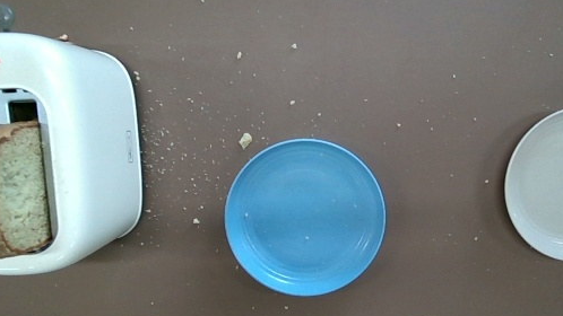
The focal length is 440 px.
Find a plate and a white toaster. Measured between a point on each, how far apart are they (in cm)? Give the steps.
Plate: at (305, 202), depth ≈ 55.6 cm
White toaster: at (1, 76), depth ≈ 38.0 cm
Difference in the image plane ≈ 29.4 cm
Depth difference = 55.6 − 38.0 = 17.6 cm
Straight-line distance = √(difference in the image plane² + depth difference²) = √(29.4² + 17.6²) = 34.3 cm
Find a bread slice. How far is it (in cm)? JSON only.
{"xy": [3, 170], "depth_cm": 34.0}
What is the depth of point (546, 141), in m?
0.549
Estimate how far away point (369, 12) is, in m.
0.538
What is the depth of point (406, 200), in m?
0.563
